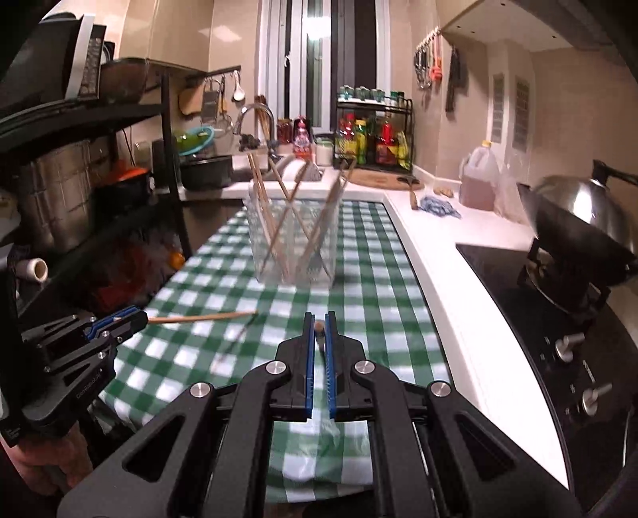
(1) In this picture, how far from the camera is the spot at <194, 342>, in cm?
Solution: Roughly 30.7 centimetres.
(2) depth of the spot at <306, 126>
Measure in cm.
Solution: About 118.2 centimetres.
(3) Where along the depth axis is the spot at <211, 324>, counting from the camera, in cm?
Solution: Estimated at 34.1 centimetres.
